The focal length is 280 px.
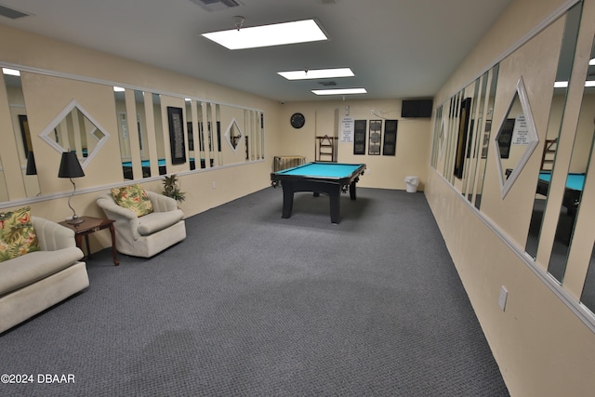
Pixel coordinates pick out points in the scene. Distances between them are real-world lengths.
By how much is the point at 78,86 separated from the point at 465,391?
457 centimetres

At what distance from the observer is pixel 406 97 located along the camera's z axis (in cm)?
723

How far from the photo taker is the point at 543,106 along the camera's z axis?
150cm

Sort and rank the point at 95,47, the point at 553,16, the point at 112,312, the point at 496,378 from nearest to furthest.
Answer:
the point at 553,16 < the point at 496,378 < the point at 112,312 < the point at 95,47

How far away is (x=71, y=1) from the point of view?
7.15 ft

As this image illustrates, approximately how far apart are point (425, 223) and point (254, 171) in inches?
170

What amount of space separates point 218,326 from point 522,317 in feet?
6.52

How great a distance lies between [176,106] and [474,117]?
4.28 m

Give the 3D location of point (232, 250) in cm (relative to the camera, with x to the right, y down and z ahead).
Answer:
(-83, 67, 364)

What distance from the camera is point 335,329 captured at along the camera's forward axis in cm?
216

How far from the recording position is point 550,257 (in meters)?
1.32

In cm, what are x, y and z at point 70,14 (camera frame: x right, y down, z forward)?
(-194, -157, 242)

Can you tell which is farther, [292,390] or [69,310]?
[69,310]

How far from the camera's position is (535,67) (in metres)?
1.64

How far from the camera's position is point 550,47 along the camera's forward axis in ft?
4.84

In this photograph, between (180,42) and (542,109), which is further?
(180,42)

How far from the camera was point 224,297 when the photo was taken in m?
2.59

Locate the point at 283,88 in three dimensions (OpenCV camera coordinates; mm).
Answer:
(-307, -2338, 6047)

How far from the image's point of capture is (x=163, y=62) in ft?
13.2

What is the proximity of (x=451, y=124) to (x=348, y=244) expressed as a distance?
93.1 inches

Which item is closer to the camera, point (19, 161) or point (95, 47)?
point (19, 161)

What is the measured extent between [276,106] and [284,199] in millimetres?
4341

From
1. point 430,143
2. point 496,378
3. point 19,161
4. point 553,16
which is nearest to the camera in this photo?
point 553,16
